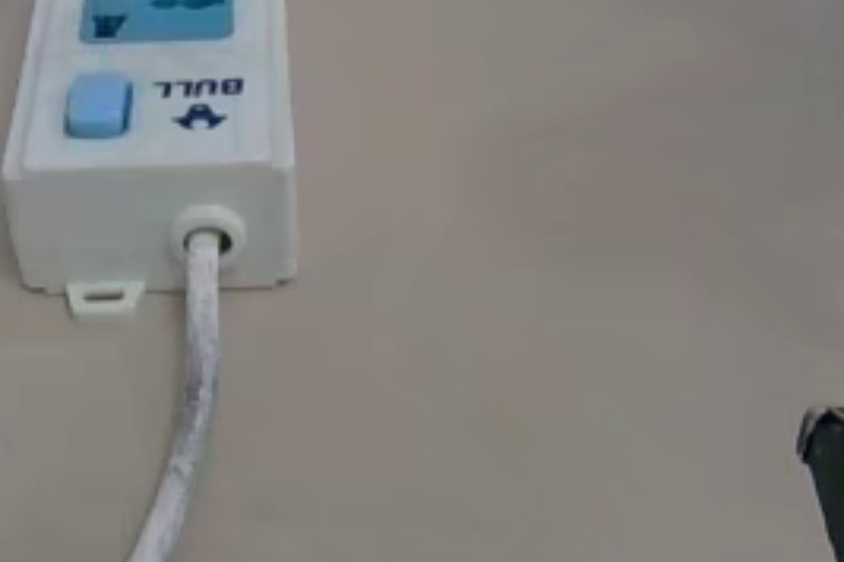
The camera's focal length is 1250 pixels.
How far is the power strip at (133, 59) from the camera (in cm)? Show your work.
Physical size: about 5.3 cm
Edges: (27, 65), (286, 52)
Apparent size = sqrt((286 - 27)^2 + (65 - 52)^2) = 259 px
Depth = focal length * physical size / apparent size = 1250 * 5.3 / 259 = 25.6 cm
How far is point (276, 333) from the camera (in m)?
0.253
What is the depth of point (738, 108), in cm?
30.4
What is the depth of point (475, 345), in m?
0.250
